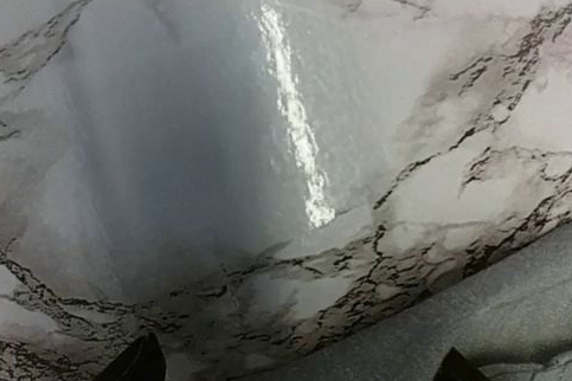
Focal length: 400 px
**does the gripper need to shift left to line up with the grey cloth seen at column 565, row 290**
nope

